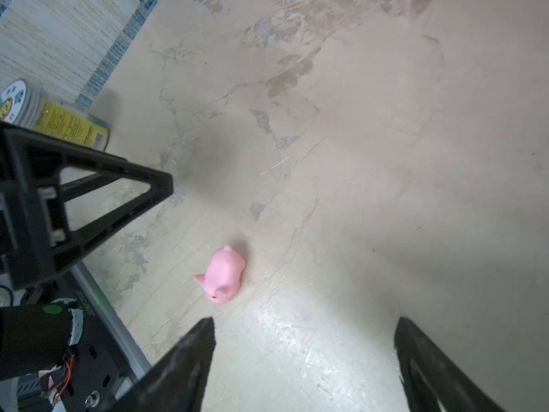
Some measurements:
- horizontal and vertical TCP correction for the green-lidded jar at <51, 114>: 12.0 inches left / 2.0 inches up
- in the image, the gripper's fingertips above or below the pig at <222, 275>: below
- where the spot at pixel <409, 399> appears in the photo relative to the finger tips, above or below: below
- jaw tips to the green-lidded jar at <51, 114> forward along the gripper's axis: 9.4 inches
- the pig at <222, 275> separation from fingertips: 4.9 inches
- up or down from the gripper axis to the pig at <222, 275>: down
